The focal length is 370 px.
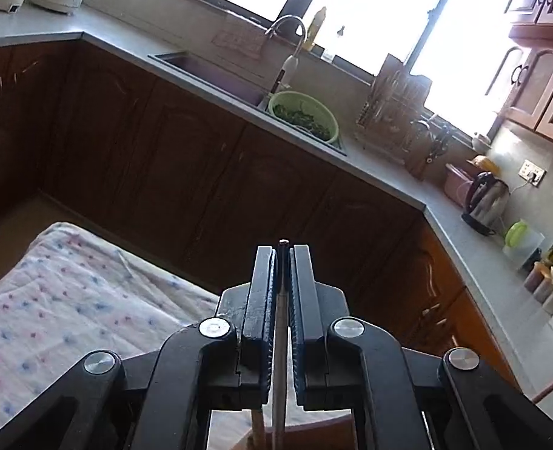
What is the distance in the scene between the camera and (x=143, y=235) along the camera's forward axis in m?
1.452

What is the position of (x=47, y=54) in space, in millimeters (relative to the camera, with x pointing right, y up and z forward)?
(-761, 523, 968)

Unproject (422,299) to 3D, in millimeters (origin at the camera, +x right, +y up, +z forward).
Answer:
(448, -242, 1092)

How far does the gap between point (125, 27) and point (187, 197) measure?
0.879 m

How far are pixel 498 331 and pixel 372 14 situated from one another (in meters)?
1.607

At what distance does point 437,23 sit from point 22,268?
202.2 cm

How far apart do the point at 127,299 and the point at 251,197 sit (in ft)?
3.080

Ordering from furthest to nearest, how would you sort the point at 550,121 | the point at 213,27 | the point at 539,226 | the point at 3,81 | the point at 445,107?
1. the point at 445,107
2. the point at 213,27
3. the point at 539,226
4. the point at 550,121
5. the point at 3,81

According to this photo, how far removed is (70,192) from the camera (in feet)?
4.566

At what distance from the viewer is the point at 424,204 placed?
4.237 ft

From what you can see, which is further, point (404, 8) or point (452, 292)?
point (404, 8)

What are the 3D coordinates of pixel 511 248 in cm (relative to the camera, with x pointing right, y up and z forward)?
(84.9, -11.7, 117.3)

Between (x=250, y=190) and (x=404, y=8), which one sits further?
(x=404, y=8)

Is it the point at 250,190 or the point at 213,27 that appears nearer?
the point at 250,190

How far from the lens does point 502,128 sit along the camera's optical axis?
1801 mm

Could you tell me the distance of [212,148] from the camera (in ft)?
4.126

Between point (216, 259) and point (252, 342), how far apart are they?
141.7 centimetres

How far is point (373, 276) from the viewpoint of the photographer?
1.447 m

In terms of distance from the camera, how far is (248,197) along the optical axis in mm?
1335

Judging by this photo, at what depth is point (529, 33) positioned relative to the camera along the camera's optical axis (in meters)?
1.255

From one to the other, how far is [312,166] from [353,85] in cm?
61.4

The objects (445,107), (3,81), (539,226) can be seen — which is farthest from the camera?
(445,107)

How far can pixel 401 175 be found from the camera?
1.488 metres
